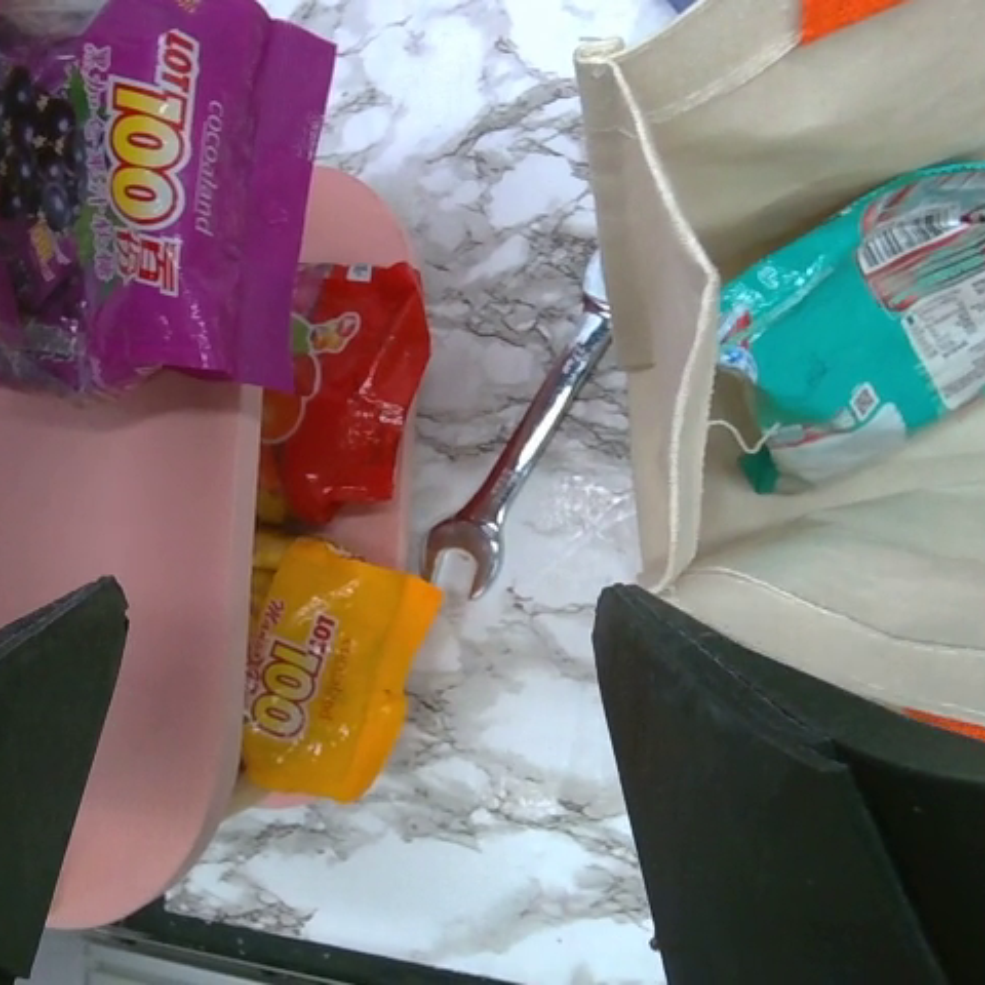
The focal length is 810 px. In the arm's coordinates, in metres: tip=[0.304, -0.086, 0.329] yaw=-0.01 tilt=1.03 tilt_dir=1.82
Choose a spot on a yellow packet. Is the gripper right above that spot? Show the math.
Yellow packet: pixel (343, 624)
Going straight down, the gripper lands at: (609, 588)
Gap right in the picture ~ -0.122 m
Gap up in the picture ~ -0.018 m
Picture right, in the arm's axes = (cos(yaw), sin(yaw)) = (cos(-0.01), sin(-0.01)) = (1.000, -0.010)
Picture up, in the arm's axes = (-sin(yaw), cos(yaw)) = (0.010, 1.000)
Move = gap right * picture right + gap up * picture up = -0.122 * (1.000, -0.010) + (-0.018) * (0.010, 1.000) = (-0.122, -0.017) m
Goal = tip + move = (0.304, -0.086) + (-0.122, -0.017) = (0.182, -0.103) m
Distance to move = sqrt((-0.122)**2 + (-0.017)**2) = 0.123 m
Lined up (within 0.02 m)? 0.123 >= 0.02, so no
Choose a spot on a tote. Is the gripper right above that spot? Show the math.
Tote: pixel (895, 579)
Going straight down, the gripper lands at: (609, 588)
Gap right in the picture ~ 0.105 m
Gap up in the picture ~ 0.004 m
Picture right, in the arm's axes = (cos(yaw), sin(yaw)) = (cos(-0.01), sin(-0.01)) = (1.000, -0.010)
Picture up, in the arm's axes = (-sin(yaw), cos(yaw)) = (0.010, 1.000)
Move = gap right * picture right + gap up * picture up = 0.105 * (1.000, -0.010) + 0.004 * (0.010, 1.000) = (0.105, 0.003) m
Goal = tip + move = (0.304, -0.086) + (0.105, 0.003) = (0.409, -0.083) m
Distance to move = sqrt(0.105**2 + 0.003**2) = 0.105 m
Lined up (within 0.02 m)? 0.105 >= 0.02, so no
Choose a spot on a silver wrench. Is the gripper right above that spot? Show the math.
Silver wrench: pixel (470, 532)
Going straight down, the gripper lands at: (609, 588)
Gap right in the picture ~ -0.077 m
Gap up in the picture ~ 0.032 m
Picture right, in the arm's axes = (cos(yaw), sin(yaw)) = (cos(-0.01), sin(-0.01)) = (1.000, -0.010)
Picture up, in the arm's axes = (-sin(yaw), cos(yaw)) = (0.010, 1.000)
Move = gap right * picture right + gap up * picture up = -0.077 * (1.000, -0.010) + 0.032 * (0.010, 1.000) = (-0.077, 0.033) m
Goal = tip + move = (0.304, -0.086) + (-0.077, 0.033) = (0.227, -0.053) m
Distance to move = sqrt((-0.077)**2 + 0.033**2) = 0.084 m
Lined up (within 0.02 m)? 0.084 >= 0.02, so no
